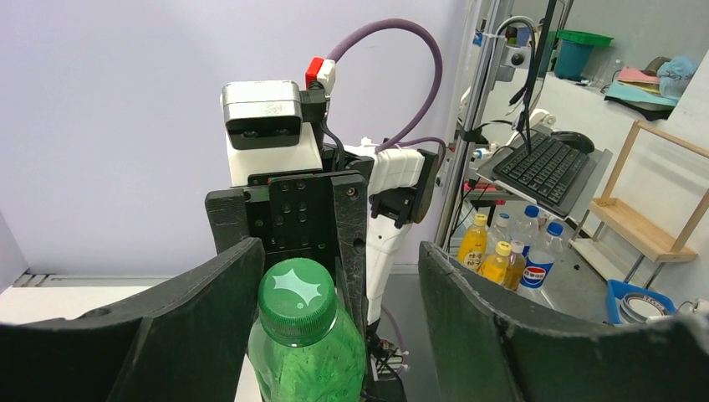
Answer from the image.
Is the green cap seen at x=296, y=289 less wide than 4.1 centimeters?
Yes
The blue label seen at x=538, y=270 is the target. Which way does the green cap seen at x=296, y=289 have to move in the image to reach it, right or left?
Right
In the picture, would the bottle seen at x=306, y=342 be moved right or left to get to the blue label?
Right
